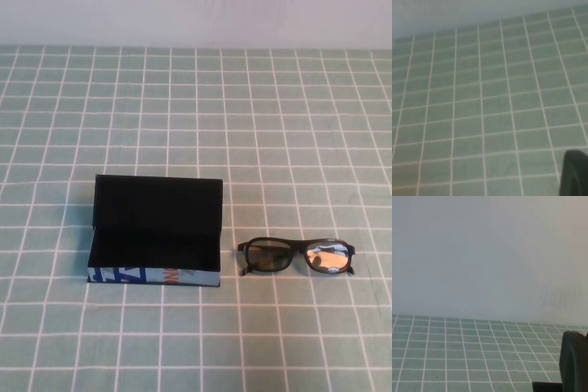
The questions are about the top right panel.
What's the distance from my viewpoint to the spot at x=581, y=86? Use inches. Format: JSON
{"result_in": 24.2}
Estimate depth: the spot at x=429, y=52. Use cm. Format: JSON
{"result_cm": 78.2}
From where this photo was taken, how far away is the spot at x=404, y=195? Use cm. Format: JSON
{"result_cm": 49.9}
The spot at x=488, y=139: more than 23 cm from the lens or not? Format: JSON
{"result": true}
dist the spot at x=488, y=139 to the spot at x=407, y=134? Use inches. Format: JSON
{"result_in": 6.0}
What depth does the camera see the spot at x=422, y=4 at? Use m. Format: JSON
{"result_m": 0.767}
